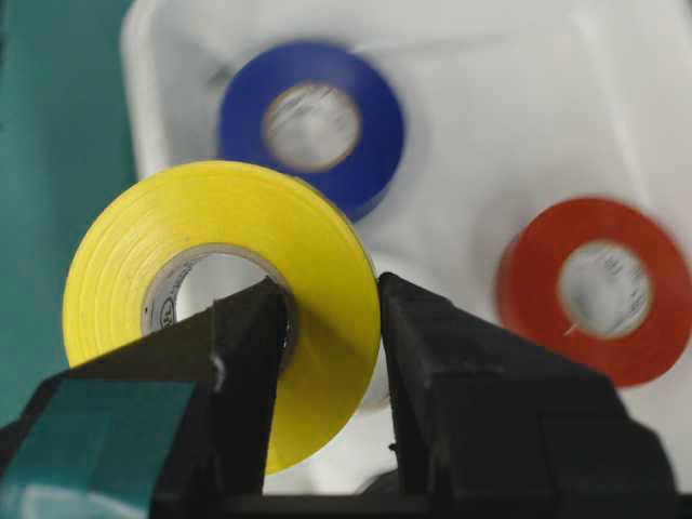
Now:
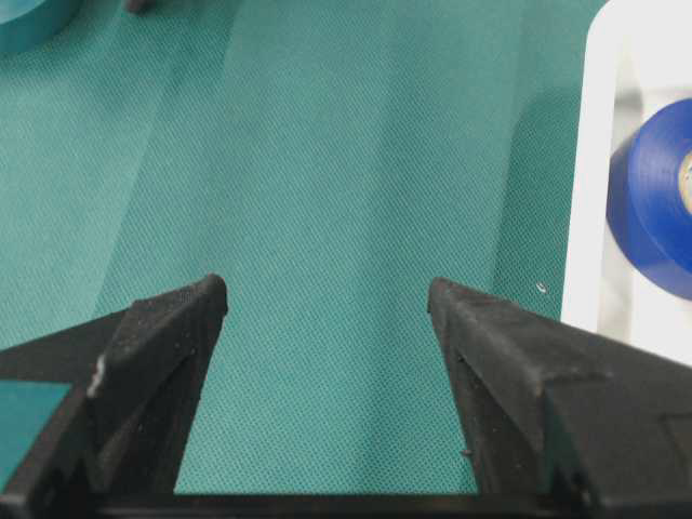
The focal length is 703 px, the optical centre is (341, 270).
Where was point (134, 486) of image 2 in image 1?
on the gripper
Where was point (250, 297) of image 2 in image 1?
out of view
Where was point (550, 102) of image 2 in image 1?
hidden
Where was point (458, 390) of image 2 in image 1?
on the gripper
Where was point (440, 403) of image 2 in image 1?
hidden
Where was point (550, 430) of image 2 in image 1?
on the gripper
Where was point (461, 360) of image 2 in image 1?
on the gripper
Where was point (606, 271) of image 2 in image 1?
hidden
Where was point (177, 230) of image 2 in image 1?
out of view
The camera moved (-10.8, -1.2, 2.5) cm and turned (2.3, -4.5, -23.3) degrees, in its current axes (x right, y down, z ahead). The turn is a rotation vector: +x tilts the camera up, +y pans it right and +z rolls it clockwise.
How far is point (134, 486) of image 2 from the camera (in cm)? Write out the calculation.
Match in image 1: it moves with the camera, so can't triangulate
Depth ≈ 11.5 cm
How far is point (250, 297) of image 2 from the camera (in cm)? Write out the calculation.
Match in image 1: out of view, so can't triangulate
Depth ≈ 24.2 cm
